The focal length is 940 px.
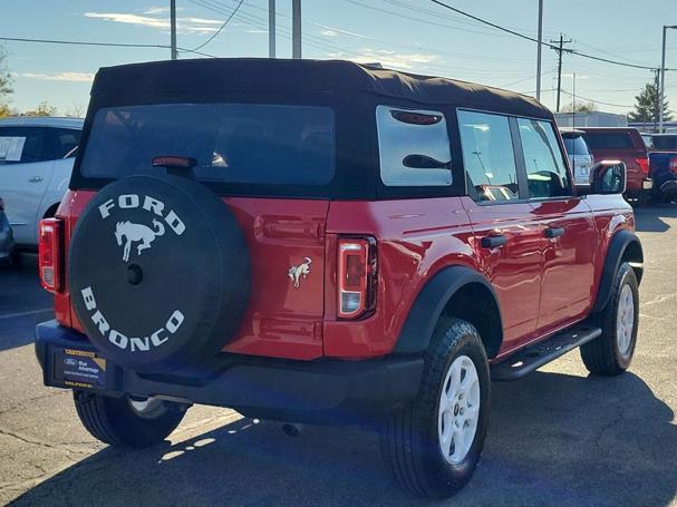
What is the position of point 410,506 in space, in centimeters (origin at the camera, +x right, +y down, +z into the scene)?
(32, 111, 410)

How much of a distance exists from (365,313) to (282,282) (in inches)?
14.1

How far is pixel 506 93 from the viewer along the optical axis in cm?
533

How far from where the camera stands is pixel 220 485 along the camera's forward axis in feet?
14.2

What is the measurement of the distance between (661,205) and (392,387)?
24.0 metres

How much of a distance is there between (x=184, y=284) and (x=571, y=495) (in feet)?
6.62

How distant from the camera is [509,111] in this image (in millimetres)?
5299

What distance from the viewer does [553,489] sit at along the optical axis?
4297 millimetres

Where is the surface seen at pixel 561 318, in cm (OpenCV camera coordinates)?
(136, 39, 571)

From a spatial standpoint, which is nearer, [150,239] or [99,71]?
[150,239]

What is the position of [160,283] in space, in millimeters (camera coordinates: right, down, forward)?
(-687, 116, 3613)

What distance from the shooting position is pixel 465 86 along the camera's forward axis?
15.5 feet

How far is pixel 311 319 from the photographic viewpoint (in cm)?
370

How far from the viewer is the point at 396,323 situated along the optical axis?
3774 millimetres

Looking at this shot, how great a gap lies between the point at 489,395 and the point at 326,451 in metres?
0.93

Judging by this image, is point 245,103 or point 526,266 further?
point 526,266

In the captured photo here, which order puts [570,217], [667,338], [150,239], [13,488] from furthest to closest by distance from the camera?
[667,338] > [570,217] > [13,488] > [150,239]

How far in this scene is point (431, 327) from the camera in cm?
387

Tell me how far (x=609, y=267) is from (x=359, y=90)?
3051 millimetres

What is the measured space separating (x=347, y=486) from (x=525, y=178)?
2098mm

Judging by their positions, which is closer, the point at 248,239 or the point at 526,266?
the point at 248,239

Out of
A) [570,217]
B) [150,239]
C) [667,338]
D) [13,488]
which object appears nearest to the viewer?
[150,239]

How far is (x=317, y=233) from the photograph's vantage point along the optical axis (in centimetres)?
366
